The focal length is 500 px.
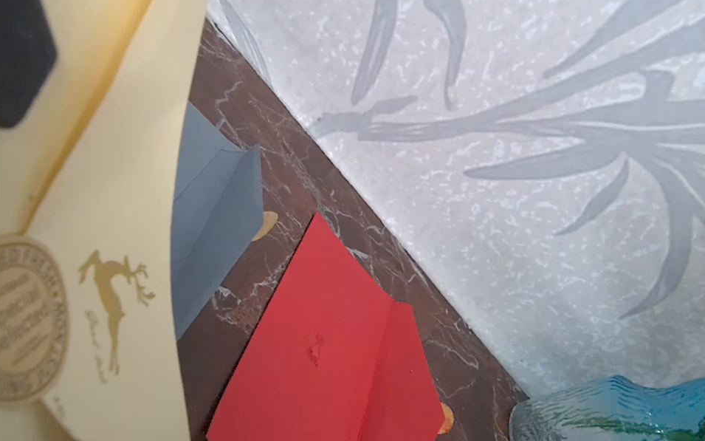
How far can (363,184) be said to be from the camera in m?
0.567

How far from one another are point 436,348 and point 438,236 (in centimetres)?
12.8

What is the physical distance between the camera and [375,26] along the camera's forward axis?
47.8 centimetres

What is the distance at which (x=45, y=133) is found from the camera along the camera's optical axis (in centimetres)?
8.1

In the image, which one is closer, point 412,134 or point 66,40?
point 66,40

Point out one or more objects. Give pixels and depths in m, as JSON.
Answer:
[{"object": "round gold seal", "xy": [7, 319], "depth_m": 0.081}]

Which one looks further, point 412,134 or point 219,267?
point 412,134

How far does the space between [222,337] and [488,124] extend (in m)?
0.333

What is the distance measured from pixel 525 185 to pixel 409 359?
0.224 metres

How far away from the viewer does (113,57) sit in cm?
9.6

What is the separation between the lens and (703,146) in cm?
48.6

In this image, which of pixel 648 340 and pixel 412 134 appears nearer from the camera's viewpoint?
pixel 412 134

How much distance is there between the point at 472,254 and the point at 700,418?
23.8cm

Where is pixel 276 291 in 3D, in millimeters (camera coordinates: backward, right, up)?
(-366, -58, -49)

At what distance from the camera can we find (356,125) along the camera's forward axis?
0.533 m

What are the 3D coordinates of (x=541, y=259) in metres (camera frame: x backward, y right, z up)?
(-0.580, 0.207, -0.040)

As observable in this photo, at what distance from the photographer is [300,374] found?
0.351 metres

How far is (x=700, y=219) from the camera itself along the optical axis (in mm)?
522
